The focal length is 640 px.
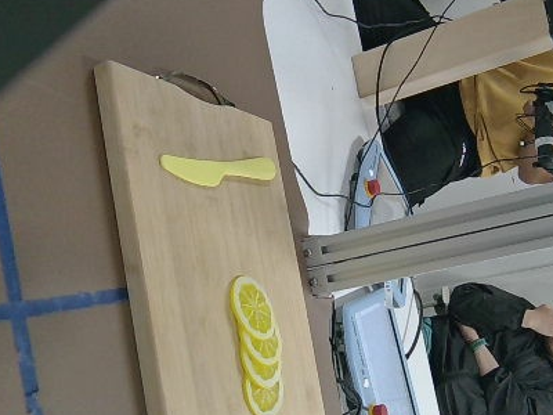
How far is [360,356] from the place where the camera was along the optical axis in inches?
37.97

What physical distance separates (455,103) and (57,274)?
54.51 inches

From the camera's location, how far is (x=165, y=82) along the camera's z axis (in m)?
0.539

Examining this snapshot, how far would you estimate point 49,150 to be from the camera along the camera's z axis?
1.443 feet

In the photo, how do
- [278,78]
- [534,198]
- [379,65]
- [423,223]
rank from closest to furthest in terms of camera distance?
[534,198], [423,223], [278,78], [379,65]

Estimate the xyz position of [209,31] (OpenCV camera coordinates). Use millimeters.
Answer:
(-65, -174, 660)

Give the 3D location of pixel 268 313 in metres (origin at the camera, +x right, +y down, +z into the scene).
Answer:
(-0.007, 0.095, 0.572)

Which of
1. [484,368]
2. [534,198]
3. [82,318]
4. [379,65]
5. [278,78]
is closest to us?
[82,318]

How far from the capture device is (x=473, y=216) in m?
0.622

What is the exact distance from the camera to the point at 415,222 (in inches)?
25.56

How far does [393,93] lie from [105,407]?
1.062m

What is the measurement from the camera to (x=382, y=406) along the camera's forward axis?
0.940 meters

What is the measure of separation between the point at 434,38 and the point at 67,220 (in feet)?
3.373

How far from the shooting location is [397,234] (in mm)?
657

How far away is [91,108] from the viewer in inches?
19.10

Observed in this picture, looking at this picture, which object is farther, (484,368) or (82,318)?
(484,368)

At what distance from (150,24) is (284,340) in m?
0.306

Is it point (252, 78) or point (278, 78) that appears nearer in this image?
point (252, 78)

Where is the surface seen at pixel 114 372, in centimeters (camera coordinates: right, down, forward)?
(-10.9, 11.1, 43.6)

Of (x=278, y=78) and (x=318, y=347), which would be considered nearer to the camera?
(x=318, y=347)

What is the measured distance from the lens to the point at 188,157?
1.775 feet

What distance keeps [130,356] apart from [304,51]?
0.804 m

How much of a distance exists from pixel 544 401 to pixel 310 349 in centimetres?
157.2
